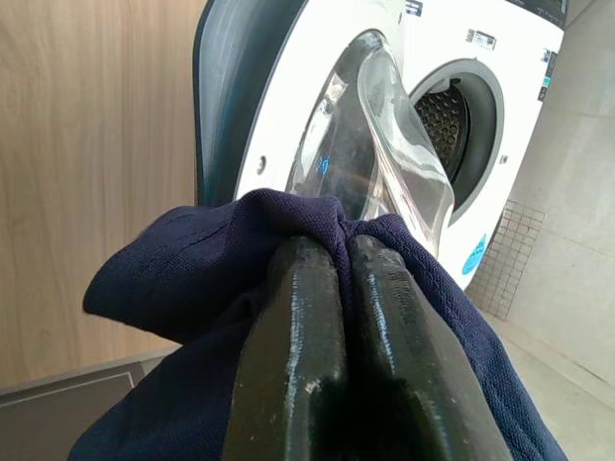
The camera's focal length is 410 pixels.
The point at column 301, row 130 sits 10.8 inches from the camera.
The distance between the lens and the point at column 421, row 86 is 23.6 inches.
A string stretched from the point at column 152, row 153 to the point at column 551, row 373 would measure 37.4 inches.
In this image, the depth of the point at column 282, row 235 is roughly 3.6 inches.
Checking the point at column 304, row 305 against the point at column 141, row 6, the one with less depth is the point at column 304, row 305.
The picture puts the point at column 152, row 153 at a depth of 21.7 inches.
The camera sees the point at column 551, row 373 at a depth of 35.6 inches.
